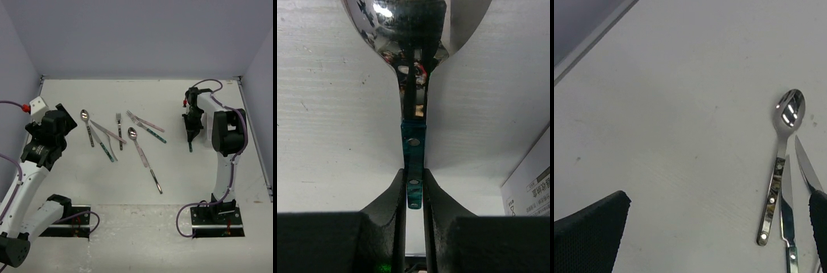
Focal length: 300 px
Is the gripper currently to the right of the dark-handled spoon near (776, 173), so that it must move left? (Y/N)
N
How much does the wrist need to advance for the fingertips to be even with the dark-handled spoon near (776, 173)? Tell me briefly.
17.4 centimeters or so.
